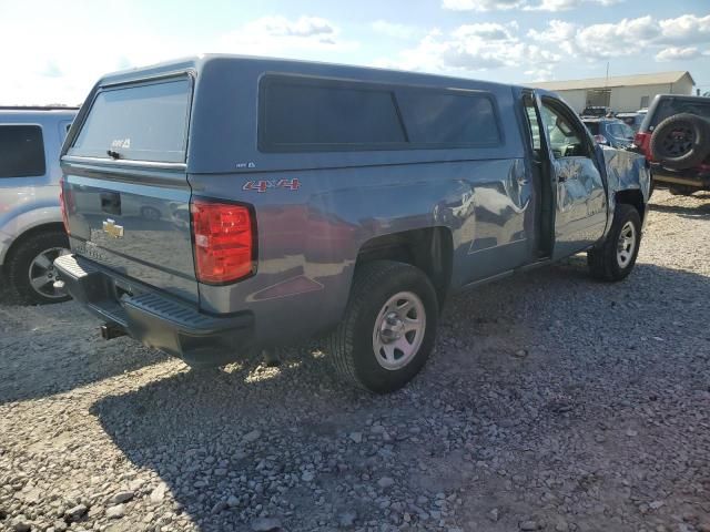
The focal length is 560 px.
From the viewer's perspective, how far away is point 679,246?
7539 mm

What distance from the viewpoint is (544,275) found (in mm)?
6254

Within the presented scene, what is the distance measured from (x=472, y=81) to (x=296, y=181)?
6.36ft

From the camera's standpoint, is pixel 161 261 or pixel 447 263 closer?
pixel 161 261

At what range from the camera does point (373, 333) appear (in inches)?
131

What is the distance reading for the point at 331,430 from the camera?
3.19m

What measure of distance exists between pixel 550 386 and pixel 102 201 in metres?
3.04

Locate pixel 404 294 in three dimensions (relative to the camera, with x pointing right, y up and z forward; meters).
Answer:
(0.31, -0.18, 3.47)

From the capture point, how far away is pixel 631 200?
6.09 meters

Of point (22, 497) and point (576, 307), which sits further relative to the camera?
point (576, 307)

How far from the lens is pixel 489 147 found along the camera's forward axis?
4055 millimetres

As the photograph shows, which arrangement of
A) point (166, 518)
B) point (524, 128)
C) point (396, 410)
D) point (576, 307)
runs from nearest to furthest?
point (166, 518)
point (396, 410)
point (524, 128)
point (576, 307)

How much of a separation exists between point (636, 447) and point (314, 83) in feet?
8.57

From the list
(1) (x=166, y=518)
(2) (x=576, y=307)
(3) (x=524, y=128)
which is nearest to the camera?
(1) (x=166, y=518)

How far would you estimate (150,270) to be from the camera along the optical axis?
304 centimetres

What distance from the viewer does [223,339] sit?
268 cm

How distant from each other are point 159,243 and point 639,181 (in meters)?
5.17

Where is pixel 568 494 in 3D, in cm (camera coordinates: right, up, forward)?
(100, -107, 261)

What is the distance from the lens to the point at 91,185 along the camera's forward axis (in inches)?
134

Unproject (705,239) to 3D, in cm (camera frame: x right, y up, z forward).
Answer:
(497, 37, 791)

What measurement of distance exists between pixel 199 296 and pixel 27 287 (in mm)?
3506

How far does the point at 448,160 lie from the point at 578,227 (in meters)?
1.99

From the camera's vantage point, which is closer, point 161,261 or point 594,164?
point 161,261
